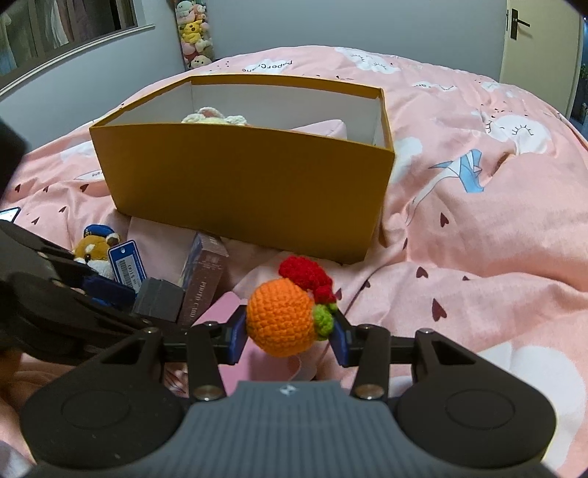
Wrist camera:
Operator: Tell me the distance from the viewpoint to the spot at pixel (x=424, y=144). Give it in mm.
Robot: 288mm
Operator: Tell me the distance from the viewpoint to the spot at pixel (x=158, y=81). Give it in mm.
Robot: 838mm
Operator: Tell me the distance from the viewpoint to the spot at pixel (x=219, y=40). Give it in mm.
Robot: 1779mm
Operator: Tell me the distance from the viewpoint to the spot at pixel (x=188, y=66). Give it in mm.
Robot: 1846mm
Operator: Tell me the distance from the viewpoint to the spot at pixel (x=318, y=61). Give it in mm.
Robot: 725mm
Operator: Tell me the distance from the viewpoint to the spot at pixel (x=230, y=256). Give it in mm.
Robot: 260mm
